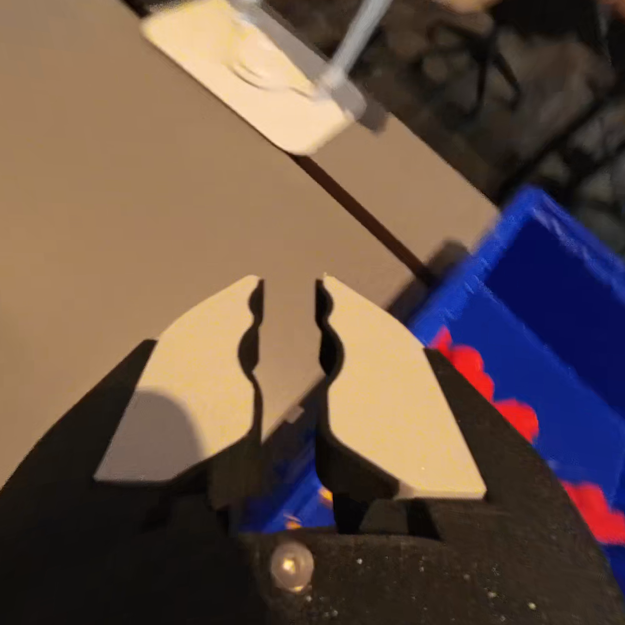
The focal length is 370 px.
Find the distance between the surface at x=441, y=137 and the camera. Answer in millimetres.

1832 millimetres

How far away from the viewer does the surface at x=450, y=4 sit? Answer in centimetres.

31.5 centimetres

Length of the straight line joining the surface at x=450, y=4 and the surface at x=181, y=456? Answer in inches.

15.8 inches

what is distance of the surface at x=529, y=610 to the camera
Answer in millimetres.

50 millimetres

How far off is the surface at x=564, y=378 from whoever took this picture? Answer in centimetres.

40.0 centimetres

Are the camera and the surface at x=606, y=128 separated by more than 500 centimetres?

no

